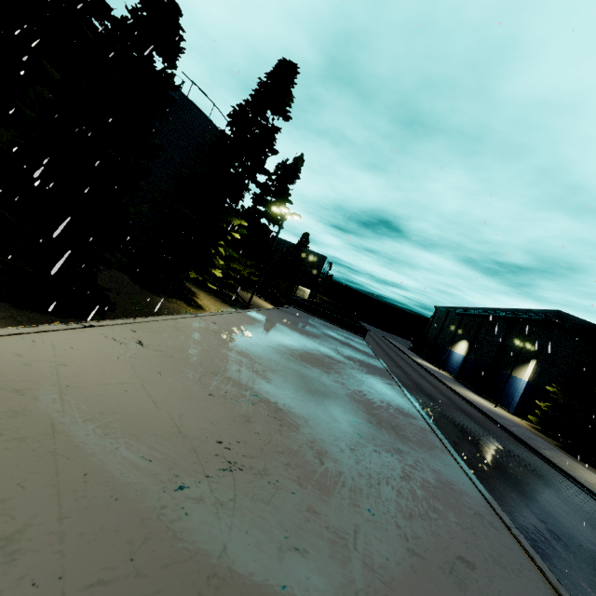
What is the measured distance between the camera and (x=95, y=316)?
11.7 m

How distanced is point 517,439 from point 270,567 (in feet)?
114

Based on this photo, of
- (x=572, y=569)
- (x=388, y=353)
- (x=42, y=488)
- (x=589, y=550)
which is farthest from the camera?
(x=388, y=353)

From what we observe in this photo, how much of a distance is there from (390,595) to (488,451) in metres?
23.9

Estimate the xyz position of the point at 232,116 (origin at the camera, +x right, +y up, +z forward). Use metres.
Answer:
(-4.51, 12.45, 20.48)

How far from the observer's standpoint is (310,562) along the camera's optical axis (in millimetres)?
786

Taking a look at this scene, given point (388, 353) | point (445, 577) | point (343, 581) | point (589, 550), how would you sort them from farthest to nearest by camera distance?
point (388, 353) → point (589, 550) → point (445, 577) → point (343, 581)

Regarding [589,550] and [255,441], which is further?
[589,550]

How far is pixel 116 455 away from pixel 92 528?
237 mm

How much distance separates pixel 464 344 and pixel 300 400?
7396 cm

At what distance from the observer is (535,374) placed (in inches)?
1645

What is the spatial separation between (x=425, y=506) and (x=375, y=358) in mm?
4367

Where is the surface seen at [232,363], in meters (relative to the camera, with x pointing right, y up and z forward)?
(-0.45, -0.45, 2.04)

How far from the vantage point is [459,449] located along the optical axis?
17172mm

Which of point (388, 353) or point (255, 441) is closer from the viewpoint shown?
point (255, 441)

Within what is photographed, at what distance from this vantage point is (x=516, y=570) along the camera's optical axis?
111 cm

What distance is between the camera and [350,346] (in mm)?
5641

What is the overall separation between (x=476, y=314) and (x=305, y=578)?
71663 millimetres

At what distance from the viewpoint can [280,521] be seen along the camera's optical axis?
88 cm

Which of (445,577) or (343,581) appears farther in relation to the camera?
(445,577)

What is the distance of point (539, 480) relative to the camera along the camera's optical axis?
17.7 metres

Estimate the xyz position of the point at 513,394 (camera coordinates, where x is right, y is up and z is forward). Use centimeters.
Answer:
(3192, -1427, 4412)

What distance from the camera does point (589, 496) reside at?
1855cm
